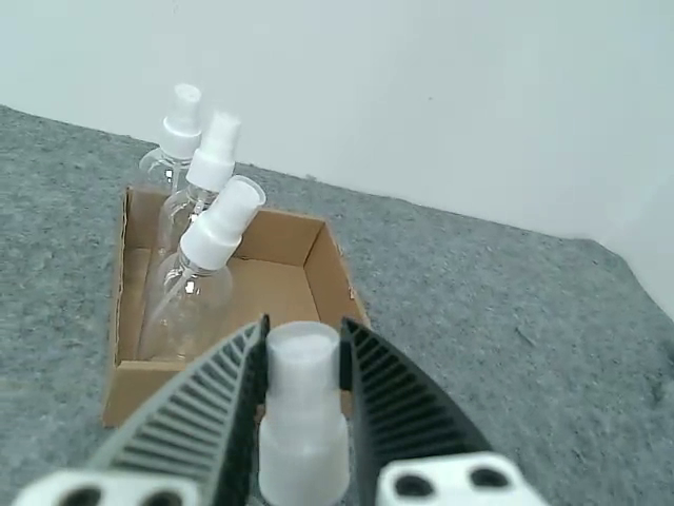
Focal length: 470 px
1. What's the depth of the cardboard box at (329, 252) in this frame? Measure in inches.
Roughly 15.4in from the viewpoint.
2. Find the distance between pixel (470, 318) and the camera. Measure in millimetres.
454mm from the camera.
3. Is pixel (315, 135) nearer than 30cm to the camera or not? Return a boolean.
False
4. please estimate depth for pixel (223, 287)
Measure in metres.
About 0.235m from the camera.
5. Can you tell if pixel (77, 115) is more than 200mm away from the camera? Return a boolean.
True
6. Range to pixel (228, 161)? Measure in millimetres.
Close to 252mm.
